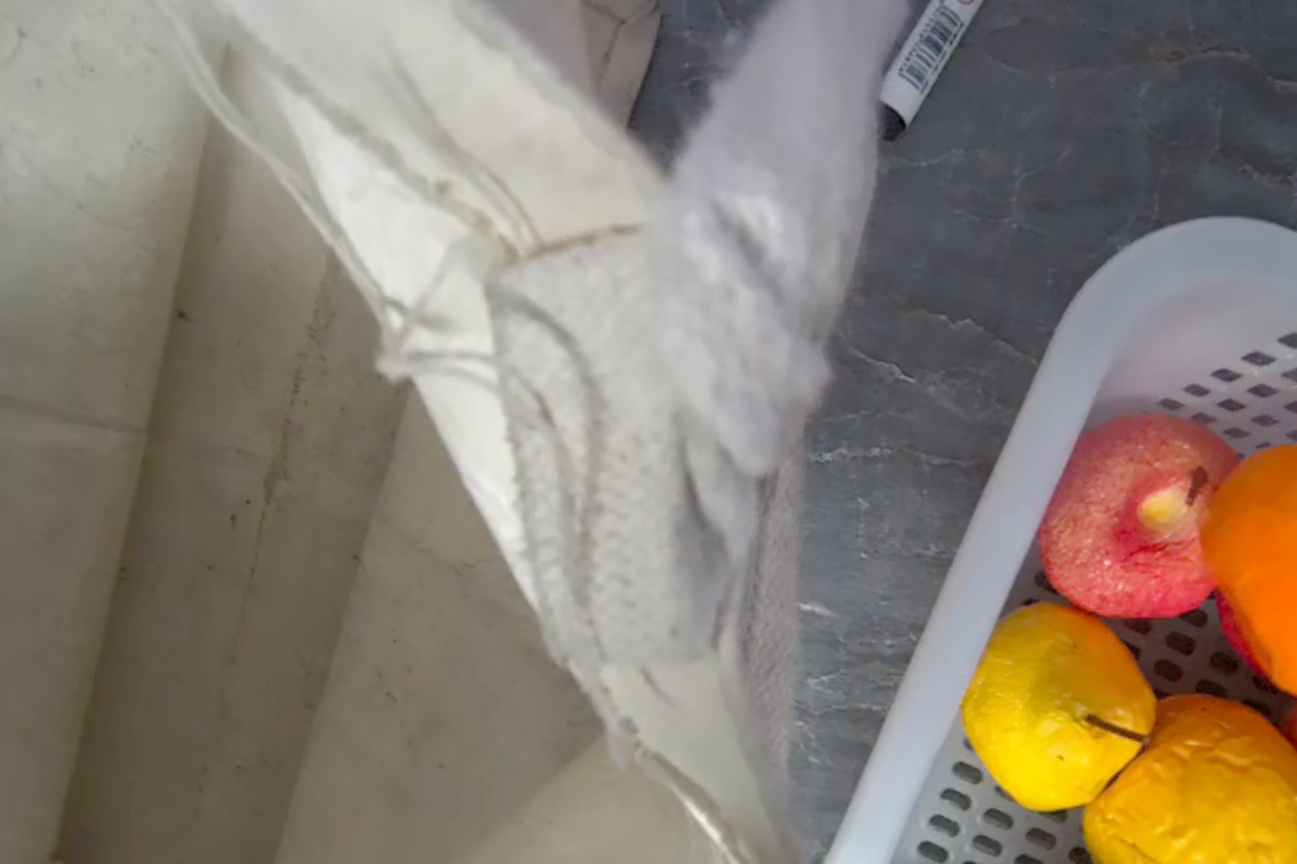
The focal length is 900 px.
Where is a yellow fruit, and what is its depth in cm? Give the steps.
Pixel: (1062, 705)
Edge pixels: (987, 769), (1118, 638)
Size in pixels = √((1118 − 987)² + (769 − 638)²) = 185 px
Physical size ≈ 5.3 cm
Depth = focal length × physical size / size in pixels = 900 × 5.3 / 185 = 25.8 cm
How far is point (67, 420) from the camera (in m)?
0.27
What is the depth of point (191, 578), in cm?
30.7
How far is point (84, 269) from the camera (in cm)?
26.2
